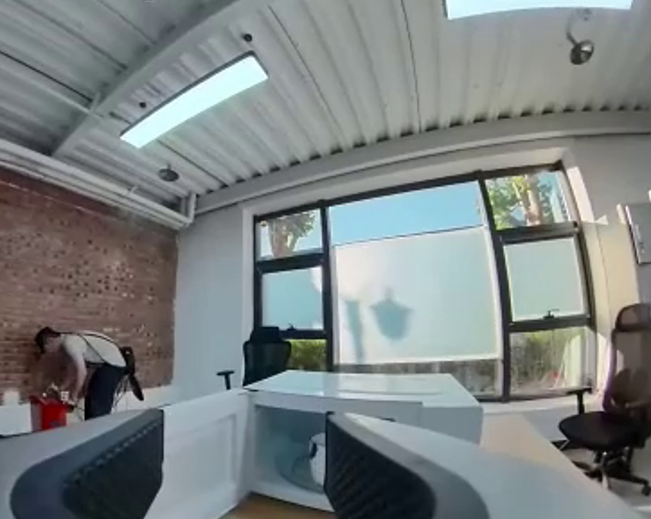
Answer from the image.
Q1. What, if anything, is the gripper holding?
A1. Nothing.

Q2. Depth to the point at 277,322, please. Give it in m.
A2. 3.03 meters

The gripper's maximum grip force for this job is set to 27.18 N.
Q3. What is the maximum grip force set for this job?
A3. The maximum grip force is set to 27.18 N.

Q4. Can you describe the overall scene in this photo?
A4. This is an office-like room with white desks, dark chairs, a corrugated ceiling with bright light panels, and a brick wall on the left. Large black-framed windows with pale shades let in daylight and show some greenery outside. A person on the left is bending over near a red object.

